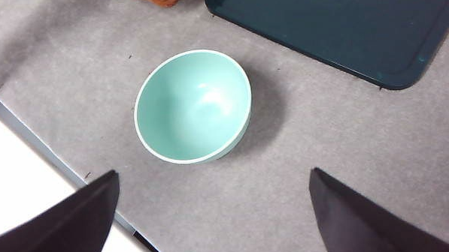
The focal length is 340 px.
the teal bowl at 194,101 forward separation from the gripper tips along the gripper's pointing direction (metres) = 0.256
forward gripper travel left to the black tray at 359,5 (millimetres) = 284
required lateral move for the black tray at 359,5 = right
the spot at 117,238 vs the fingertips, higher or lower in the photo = lower
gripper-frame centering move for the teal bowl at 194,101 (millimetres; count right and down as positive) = [-23, 71]
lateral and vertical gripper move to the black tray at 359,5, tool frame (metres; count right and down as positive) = [0.161, -0.032]
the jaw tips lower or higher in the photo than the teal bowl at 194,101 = lower
